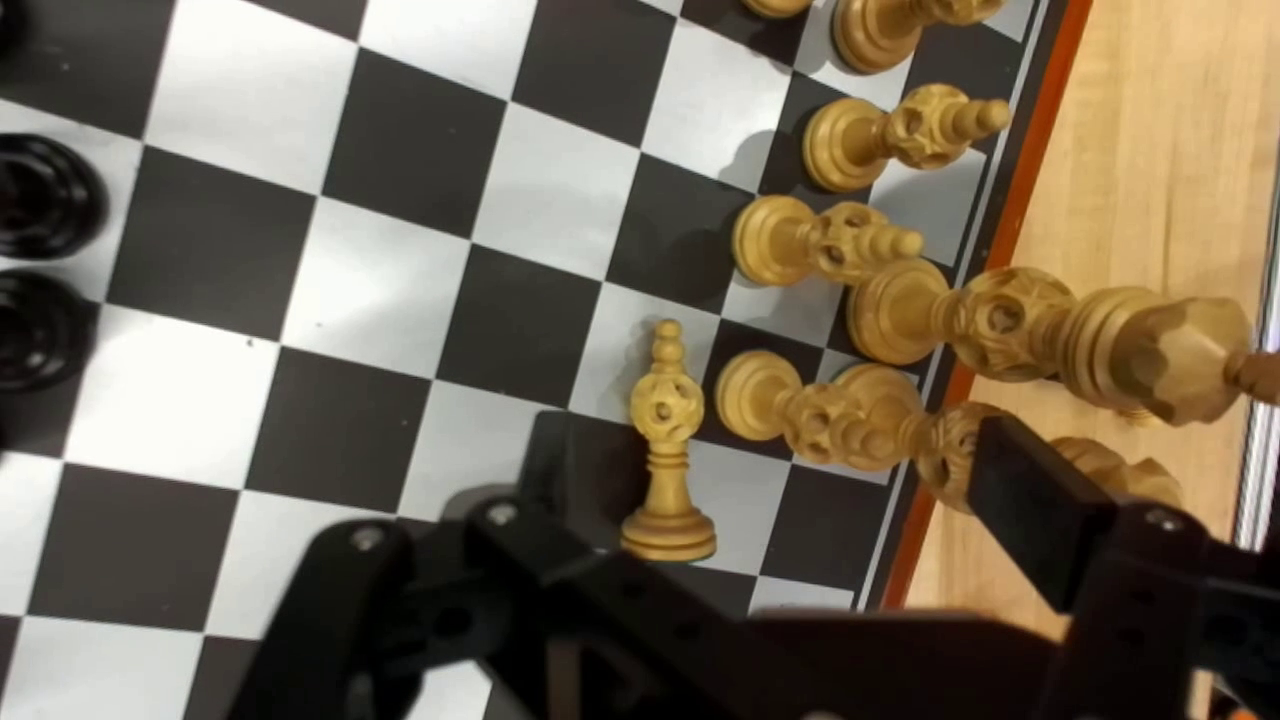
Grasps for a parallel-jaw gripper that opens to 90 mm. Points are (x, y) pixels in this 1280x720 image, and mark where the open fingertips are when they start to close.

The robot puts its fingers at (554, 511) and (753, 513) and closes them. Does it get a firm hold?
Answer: Yes

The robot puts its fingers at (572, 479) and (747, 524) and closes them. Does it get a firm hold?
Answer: Yes

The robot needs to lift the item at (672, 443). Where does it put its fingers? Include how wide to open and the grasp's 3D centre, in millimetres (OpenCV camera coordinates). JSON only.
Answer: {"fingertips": [[645, 287], [675, 567]], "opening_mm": 87, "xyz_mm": [6, 22, 220]}

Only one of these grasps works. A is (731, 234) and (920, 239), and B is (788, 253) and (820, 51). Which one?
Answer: A

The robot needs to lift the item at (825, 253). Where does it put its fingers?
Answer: [[747, 298], [906, 187]]

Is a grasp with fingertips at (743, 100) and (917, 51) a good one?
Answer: No

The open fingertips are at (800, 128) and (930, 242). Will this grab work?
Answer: No

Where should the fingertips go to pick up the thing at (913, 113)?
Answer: [[843, 189], [976, 77]]

